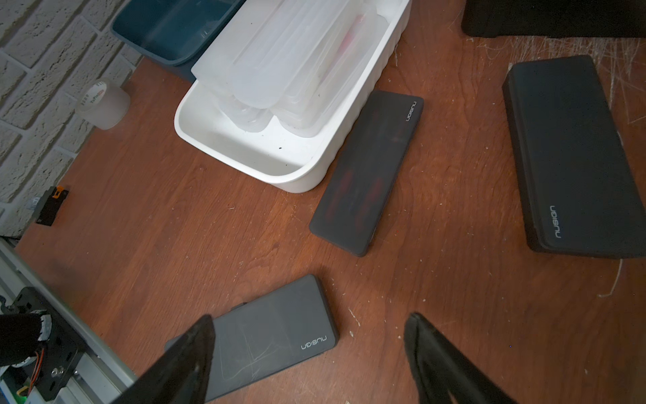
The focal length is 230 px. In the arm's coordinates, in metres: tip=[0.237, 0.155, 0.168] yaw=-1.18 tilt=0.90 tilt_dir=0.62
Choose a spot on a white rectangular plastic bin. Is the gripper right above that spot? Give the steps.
White rectangular plastic bin: pixel (288, 160)
Going straight down, the gripper lands at: (353, 312)
Gap right in the image ≈ -0.081 m
Gap up in the image ≈ 0.182 m
Image right, in the arm's axes = (cos(yaw), sin(yaw)) = (cos(-1.18), sin(-1.18)) = (0.381, -0.925)
Image up, in the arm's axes = (-sin(yaw), cos(yaw)) = (0.925, 0.381)
Move = gap right × image right + gap up × image up = -0.081 × (0.381, -0.925) + 0.182 × (0.925, 0.381) = (0.137, 0.144) m
Target = tip + move = (0.237, 0.155) + (0.137, 0.144) = (0.374, 0.299) m
Distance to move = √(0.137² + 0.144²) = 0.199 m
Lined up (within 0.02 m)? 0.199 ≥ 0.02, so no
